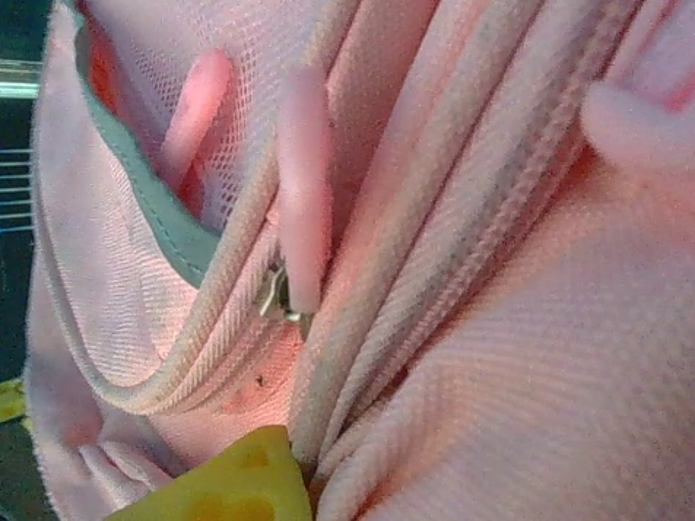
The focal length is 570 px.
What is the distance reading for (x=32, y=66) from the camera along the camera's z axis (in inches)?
30.37

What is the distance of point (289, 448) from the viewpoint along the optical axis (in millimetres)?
81

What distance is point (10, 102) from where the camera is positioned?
2.552ft

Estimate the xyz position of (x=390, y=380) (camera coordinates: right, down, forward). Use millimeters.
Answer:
(5, 15, 73)

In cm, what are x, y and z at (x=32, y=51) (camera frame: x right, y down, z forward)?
(-42.7, -28.4, 74.5)

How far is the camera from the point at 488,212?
63 mm

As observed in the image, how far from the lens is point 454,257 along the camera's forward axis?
0.214 feet

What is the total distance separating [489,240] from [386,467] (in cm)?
2.8

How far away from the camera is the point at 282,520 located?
0.06 metres

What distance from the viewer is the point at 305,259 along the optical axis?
2.89 inches

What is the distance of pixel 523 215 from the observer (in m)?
0.06
